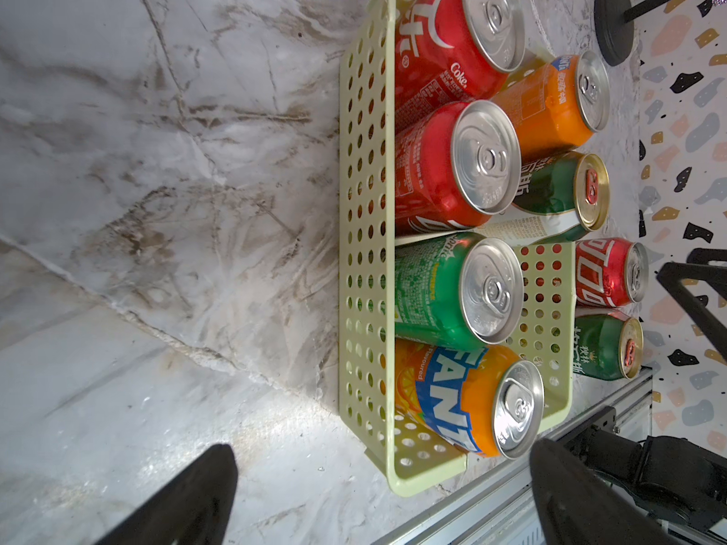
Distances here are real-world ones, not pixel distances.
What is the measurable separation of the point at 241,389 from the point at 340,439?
8.9cm

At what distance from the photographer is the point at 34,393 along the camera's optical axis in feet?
0.53

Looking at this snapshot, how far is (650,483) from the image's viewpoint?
0.35 m

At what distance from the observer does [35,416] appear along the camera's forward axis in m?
0.16

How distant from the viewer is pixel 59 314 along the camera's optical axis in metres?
0.17

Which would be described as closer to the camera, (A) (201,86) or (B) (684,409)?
(A) (201,86)

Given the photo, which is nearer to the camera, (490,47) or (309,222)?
(490,47)

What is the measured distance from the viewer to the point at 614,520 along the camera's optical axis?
0.187 feet

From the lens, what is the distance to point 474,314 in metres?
0.15

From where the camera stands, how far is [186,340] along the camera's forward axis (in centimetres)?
19.4

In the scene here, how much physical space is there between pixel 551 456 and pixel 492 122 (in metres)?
0.15

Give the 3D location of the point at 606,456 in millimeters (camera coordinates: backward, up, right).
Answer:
(-410, -248, 351)

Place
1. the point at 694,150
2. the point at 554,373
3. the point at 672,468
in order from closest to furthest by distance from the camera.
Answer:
the point at 554,373, the point at 672,468, the point at 694,150

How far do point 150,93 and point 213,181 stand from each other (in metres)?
0.05

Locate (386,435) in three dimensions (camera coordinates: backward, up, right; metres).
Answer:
(-0.166, -0.085, 0.013)

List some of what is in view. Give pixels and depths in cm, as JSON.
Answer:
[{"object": "loose red can", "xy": [610, 272], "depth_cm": 27.0}]

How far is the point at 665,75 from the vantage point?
0.58 m

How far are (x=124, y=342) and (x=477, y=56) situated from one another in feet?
0.80
